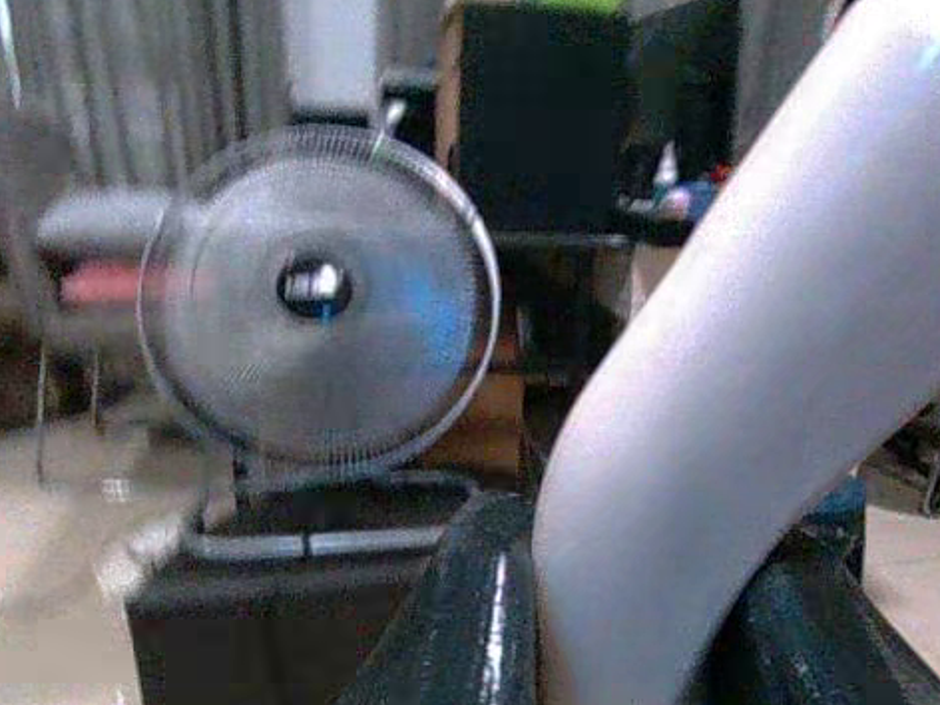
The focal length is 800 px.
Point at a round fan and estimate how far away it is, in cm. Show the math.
Pixel: (319, 285)
Opposite edges: (163, 218), (480, 376)
Size in the image = sqrt((480 - 163)**2 + (376 - 218)**2) = 354 px
Actual size ~ 42.7 cm
Depth = focal length * actual size / size in the image = 800 * 42.7 / 354 = 96.5 cm
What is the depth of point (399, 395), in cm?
99.2
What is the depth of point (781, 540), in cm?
7.1
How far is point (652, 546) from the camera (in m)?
0.07
